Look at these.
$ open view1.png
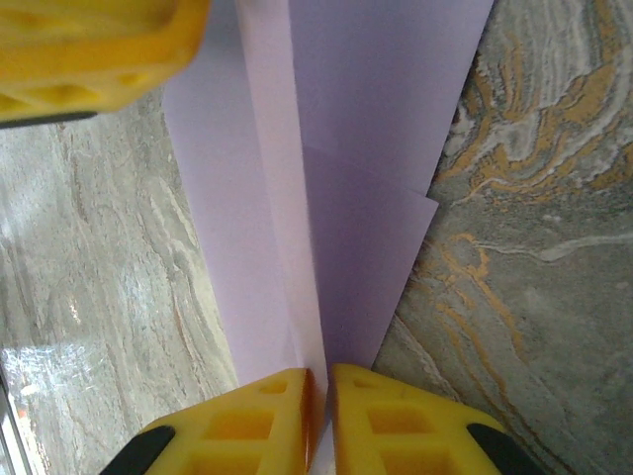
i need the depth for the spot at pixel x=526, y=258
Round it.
Relative to the camera, the spot at pixel x=526, y=258 sits at a depth of 7 cm.
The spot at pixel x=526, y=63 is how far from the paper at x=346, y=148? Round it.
The segment joining the paper at x=346, y=148 and the spot at pixel x=526, y=63 has a length of 4 cm.
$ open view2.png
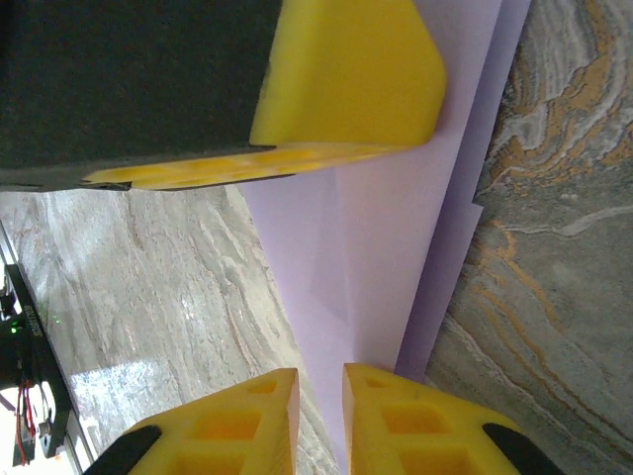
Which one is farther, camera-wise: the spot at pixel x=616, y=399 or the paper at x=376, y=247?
Comparing the spot at pixel x=616, y=399 with the paper at x=376, y=247, the object at greater depth is the paper at x=376, y=247.
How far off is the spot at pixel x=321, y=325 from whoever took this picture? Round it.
The spot at pixel x=321, y=325 appears at a camera distance of 12 cm.
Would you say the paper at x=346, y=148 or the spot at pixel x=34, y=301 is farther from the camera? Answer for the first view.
Out of the paper at x=346, y=148 and the spot at pixel x=34, y=301, the one further from the camera is the spot at pixel x=34, y=301.
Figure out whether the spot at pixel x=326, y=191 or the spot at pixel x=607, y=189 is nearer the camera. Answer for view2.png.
Between the spot at pixel x=607, y=189 and the spot at pixel x=326, y=191, the lens is nearest to the spot at pixel x=607, y=189.
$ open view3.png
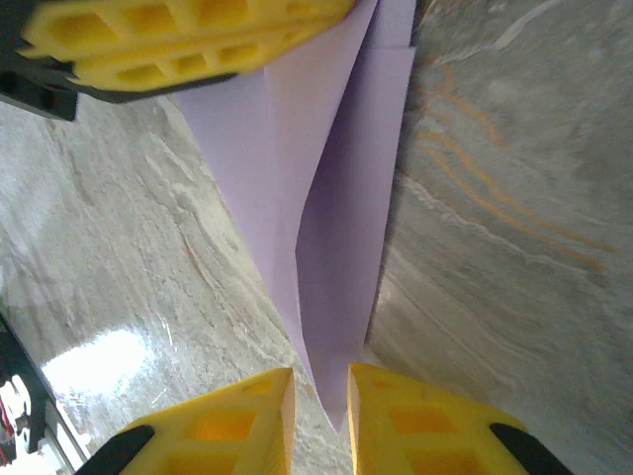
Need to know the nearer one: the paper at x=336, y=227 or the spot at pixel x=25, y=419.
The paper at x=336, y=227 and the spot at pixel x=25, y=419 differ in depth, and the closer of them is the paper at x=336, y=227.
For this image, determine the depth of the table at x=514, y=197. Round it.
Measured from the camera, the table at x=514, y=197 is 8 cm away.
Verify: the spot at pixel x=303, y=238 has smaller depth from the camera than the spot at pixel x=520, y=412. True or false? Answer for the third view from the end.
False.
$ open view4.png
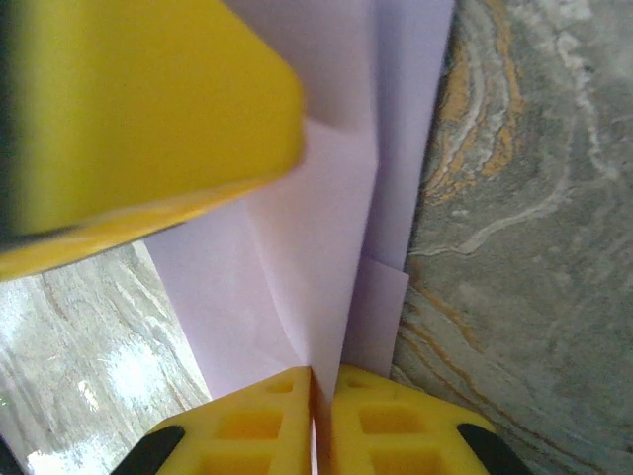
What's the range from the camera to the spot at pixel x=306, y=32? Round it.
Seen from the camera, the spot at pixel x=306, y=32 lies at a depth of 8 cm.
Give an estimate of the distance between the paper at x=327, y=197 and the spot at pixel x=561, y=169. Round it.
A straight line from the paper at x=327, y=197 to the spot at pixel x=561, y=169 would be 4 cm long.
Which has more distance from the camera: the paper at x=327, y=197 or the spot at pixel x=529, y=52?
Of the spot at pixel x=529, y=52 and the paper at x=327, y=197, the one sitting further away is the paper at x=327, y=197.
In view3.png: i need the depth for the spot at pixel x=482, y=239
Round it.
The scene depth at the spot at pixel x=482, y=239 is 8 cm.
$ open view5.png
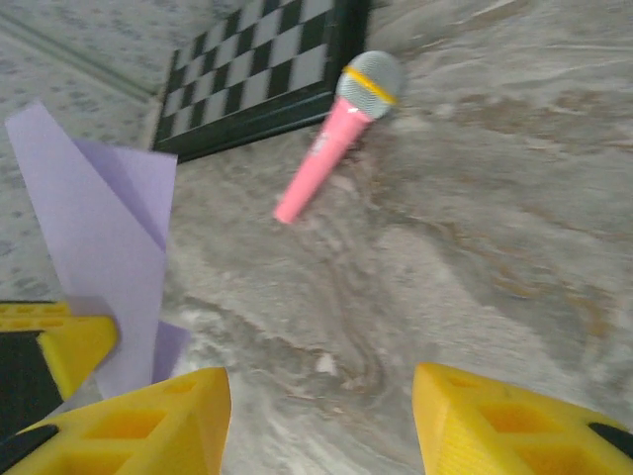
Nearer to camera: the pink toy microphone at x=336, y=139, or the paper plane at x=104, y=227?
The pink toy microphone at x=336, y=139 and the paper plane at x=104, y=227 differ in depth, and the closer of them is the paper plane.
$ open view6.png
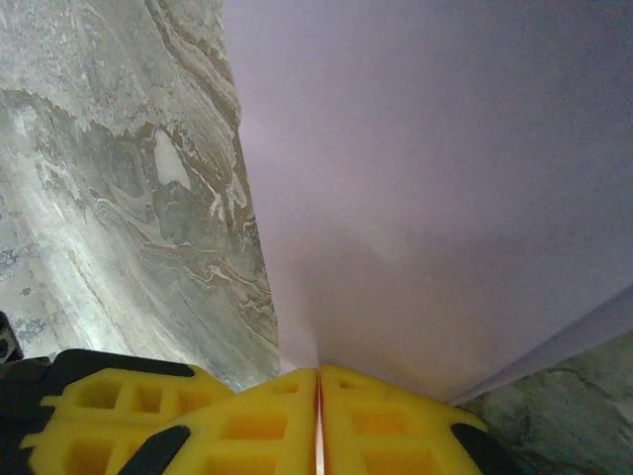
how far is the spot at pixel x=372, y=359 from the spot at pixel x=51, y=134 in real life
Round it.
The segment joining the spot at pixel x=51, y=134 and the spot at pixel x=372, y=359 has a length of 23 cm.
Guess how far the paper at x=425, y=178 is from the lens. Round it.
The scene depth at the paper at x=425, y=178 is 6 cm.
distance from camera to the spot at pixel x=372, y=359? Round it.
The camera sees the spot at pixel x=372, y=359 at a depth of 8 cm.
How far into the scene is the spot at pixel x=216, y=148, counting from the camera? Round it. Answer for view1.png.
Relative to the camera, the spot at pixel x=216, y=148 sits at a depth of 12 cm.
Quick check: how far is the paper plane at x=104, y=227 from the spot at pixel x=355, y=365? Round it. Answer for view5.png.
From the paper plane at x=104, y=227 to the spot at pixel x=355, y=365 it is 21 cm.
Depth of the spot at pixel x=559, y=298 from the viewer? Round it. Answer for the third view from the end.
Judging by eye, the spot at pixel x=559, y=298 is 6 cm from the camera.
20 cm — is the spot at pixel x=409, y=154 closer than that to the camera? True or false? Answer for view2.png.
True.
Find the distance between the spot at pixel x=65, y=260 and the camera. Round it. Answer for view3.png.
The picture puts the spot at pixel x=65, y=260 at a depth of 22 cm.
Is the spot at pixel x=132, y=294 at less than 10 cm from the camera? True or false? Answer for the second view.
False.
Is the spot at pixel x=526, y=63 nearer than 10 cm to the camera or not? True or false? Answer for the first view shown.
True.
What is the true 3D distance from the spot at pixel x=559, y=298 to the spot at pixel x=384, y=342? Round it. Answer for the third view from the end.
The distance from the spot at pixel x=559, y=298 to the spot at pixel x=384, y=342 is 3 cm.
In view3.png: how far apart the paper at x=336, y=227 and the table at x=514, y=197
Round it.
A string stretched from the paper at x=336, y=227 to the table at x=514, y=197 would measure 4 cm.
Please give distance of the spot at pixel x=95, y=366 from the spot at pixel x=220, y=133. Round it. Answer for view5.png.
The distance from the spot at pixel x=95, y=366 to the spot at pixel x=220, y=133 is 33 cm.
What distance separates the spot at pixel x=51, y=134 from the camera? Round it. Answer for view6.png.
Judging by eye, the spot at pixel x=51, y=134 is 21 cm from the camera.
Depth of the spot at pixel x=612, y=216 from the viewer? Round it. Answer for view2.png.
The z-distance from the camera to the spot at pixel x=612, y=216 is 7 cm.
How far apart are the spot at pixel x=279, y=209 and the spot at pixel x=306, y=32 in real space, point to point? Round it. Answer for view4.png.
From the spot at pixel x=279, y=209 to the spot at pixel x=306, y=32 it is 4 cm.
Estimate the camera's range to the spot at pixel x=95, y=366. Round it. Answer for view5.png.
The spot at pixel x=95, y=366 lies at roughly 21 cm from the camera.
